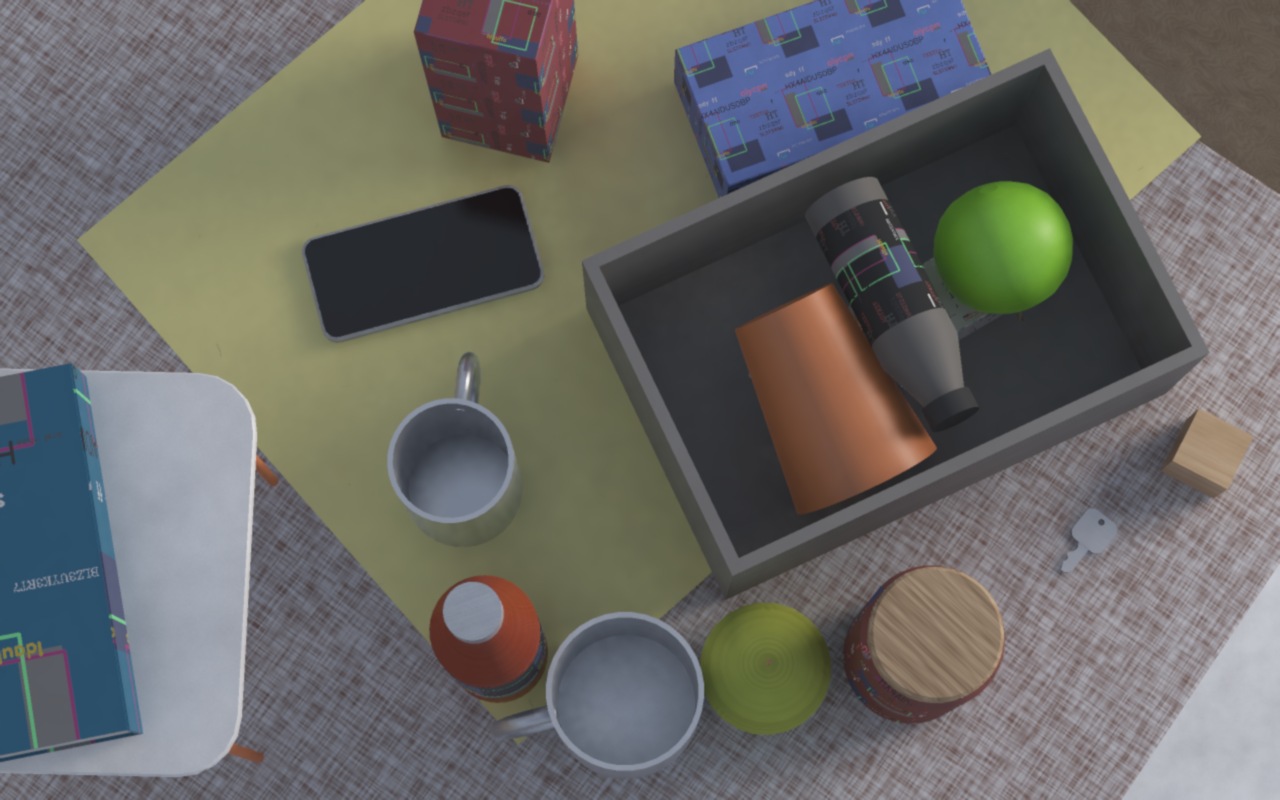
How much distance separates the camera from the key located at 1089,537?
roughly 1.49 m
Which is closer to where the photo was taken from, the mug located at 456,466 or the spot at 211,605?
the spot at 211,605
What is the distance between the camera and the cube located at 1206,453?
roughly 1.47 m
